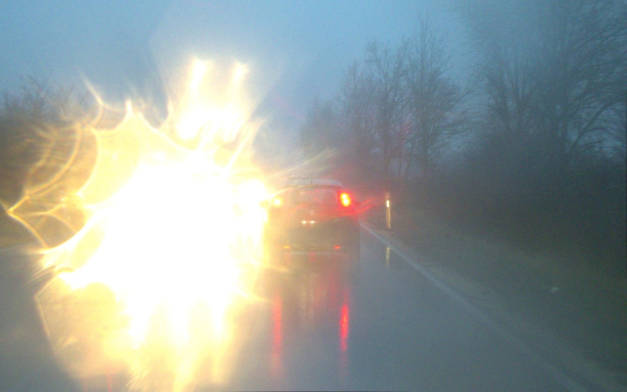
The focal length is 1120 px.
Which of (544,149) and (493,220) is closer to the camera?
(544,149)

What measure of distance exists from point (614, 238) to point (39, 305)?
42.6ft

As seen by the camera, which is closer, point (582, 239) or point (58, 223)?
point (582, 239)

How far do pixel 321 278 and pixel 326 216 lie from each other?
1002mm

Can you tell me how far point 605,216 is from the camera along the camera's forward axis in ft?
68.2

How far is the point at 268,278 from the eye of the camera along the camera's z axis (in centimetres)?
1799

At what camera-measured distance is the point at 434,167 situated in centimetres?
5064

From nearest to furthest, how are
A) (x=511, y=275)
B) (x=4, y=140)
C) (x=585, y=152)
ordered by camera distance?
(x=511, y=275), (x=585, y=152), (x=4, y=140)

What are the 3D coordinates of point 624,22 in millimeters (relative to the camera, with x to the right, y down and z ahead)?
(6923, -3732, 24765)

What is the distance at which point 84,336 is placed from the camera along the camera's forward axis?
34.7 feet

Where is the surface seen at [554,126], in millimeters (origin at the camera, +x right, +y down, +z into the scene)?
(5874, -1578, 27096)

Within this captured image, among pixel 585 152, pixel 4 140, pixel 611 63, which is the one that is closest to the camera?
pixel 611 63

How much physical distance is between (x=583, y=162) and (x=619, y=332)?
36.5ft

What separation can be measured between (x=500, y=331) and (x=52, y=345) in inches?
172

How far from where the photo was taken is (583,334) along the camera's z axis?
10641mm

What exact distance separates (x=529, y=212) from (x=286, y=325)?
11.3 meters

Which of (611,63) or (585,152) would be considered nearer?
(611,63)

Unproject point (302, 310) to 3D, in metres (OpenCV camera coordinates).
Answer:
(-0.15, 1.90, 18.10)

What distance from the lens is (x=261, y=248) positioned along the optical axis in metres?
18.2

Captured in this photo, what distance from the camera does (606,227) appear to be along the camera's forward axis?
2196cm

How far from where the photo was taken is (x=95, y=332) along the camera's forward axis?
11.0 m

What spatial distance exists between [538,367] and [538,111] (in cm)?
1862

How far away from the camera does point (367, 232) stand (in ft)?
59.2
